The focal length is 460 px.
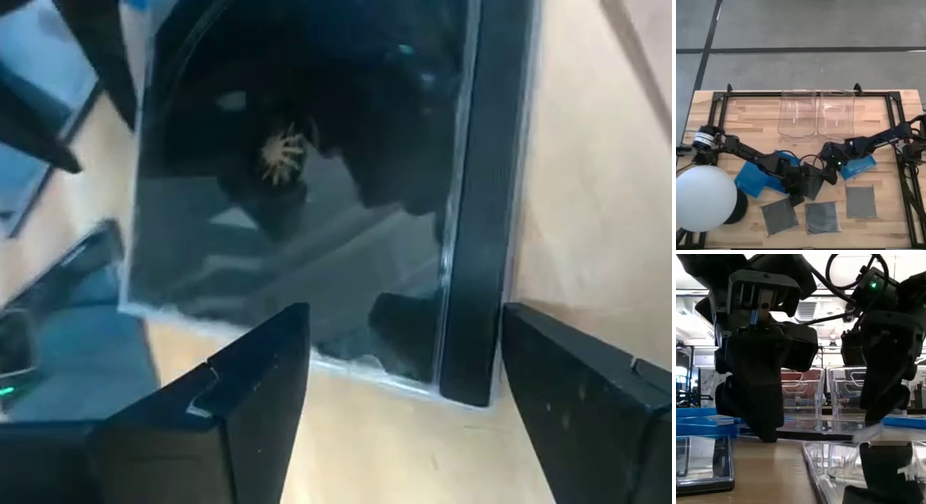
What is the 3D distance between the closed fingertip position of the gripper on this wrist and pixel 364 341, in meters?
0.03

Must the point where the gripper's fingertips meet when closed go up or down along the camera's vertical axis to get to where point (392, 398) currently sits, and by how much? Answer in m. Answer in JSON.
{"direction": "down", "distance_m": 0.024}

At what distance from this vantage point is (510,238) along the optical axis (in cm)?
11.5

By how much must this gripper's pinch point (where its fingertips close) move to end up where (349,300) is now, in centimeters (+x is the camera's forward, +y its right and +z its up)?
(2.9, -1.5, 0.4)

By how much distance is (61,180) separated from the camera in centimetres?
23.5

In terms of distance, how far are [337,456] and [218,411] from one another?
95 mm

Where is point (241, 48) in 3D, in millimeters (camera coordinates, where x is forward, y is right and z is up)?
(149, -30, 65)

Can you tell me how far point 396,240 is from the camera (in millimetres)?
131

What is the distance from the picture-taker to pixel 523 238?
11.2 cm

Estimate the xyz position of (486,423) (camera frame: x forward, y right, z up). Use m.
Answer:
(0.116, 0.040, -0.045)

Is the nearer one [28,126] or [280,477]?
[280,477]

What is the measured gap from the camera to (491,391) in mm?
115

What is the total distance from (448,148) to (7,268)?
0.26 m

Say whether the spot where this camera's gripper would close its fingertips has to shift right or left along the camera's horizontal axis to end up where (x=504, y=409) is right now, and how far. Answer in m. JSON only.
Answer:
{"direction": "right", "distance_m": 0.024}

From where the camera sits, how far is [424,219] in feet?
0.41

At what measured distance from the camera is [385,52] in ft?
0.43

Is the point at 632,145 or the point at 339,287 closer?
the point at 632,145

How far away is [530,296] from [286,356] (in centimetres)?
6.5

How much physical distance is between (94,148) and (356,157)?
0.470 ft

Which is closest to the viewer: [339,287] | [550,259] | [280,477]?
[280,477]

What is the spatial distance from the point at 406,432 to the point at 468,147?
0.08 metres

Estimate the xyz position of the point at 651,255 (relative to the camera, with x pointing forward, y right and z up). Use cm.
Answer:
(9.6, 7.1, -0.1)

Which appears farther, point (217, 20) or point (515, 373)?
point (217, 20)

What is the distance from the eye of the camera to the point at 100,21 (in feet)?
0.46

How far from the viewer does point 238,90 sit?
151 mm

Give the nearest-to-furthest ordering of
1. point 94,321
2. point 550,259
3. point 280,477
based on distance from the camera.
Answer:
point 280,477 → point 550,259 → point 94,321
